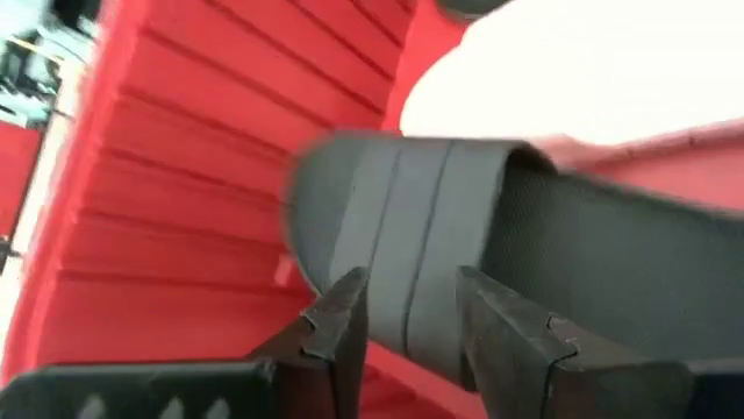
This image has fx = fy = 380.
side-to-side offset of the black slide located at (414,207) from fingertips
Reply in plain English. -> Best guess: 0.4 cm right.
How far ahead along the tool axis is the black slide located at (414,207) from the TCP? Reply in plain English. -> 3.7 cm from the fingertips.
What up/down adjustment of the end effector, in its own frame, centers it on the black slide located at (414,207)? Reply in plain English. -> Offset is 0.9 cm up.
